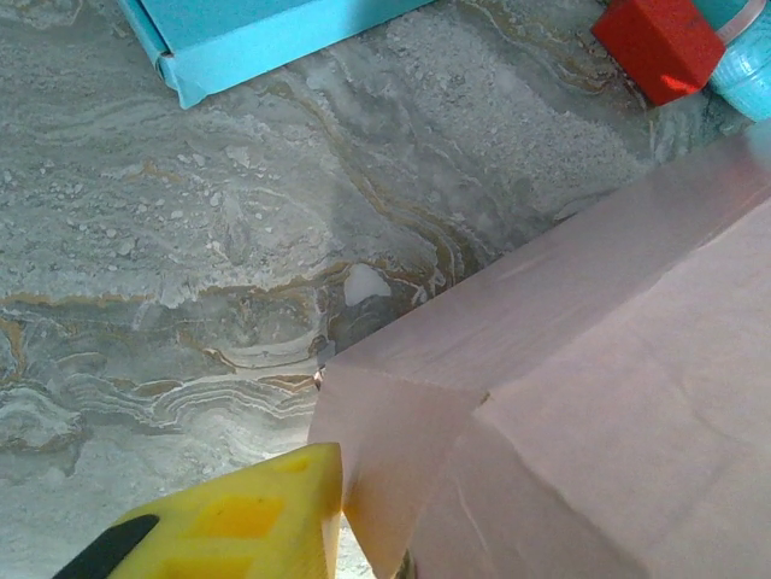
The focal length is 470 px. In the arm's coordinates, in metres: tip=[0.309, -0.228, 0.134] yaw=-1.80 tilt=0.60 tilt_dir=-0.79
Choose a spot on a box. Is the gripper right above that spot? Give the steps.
Box: pixel (205, 45)
Spot straight below the gripper: (305, 384)
Offset right in the image ≈ -0.041 m
Offset up in the image ≈ 0.123 m
Image right, in the arm's axes = (cos(yaw), sin(yaw)) = (cos(-1.80), sin(-1.80)) = (-0.227, -0.974)
Image up, in the arm's axes = (-sin(yaw), cos(yaw)) = (0.974, -0.227)
Move = offset right · image right + offset up · image up = -0.041 · (-0.227, -0.974) + 0.123 · (0.974, -0.227) = (0.129, 0.012) m
New position = tip + move = (0.309, -0.228) + (0.129, 0.012) = (0.438, -0.216) m
Distance to move = √(0.129² + 0.012²) = 0.130 m
Lined up (within 0.02 m)? 0.130 ≥ 0.02, so no
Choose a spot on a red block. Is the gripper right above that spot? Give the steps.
Red block: pixel (663, 41)
Spot straight below the gripper: (305, 384)
Offset right in the image ≈ 0.174 m
Offset up in the image ≈ 0.167 m
Image right, in the arm's axes = (cos(yaw), sin(yaw)) = (cos(-1.80), sin(-1.80)) = (-0.227, -0.974)
Image up, in the arm's axes = (-sin(yaw), cos(yaw)) = (0.974, -0.227)
Move = offset right · image right + offset up · image up = 0.174 · (-0.227, -0.974) + 0.167 · (0.974, -0.227) = (0.123, -0.207) m
New position = tip + move = (0.309, -0.228) + (0.123, -0.207) = (0.432, -0.435) m
Distance to move = √(0.123² + (-0.207)²) = 0.241 m
Lined up (within 0.02 m)? 0.241 ≥ 0.02, so no
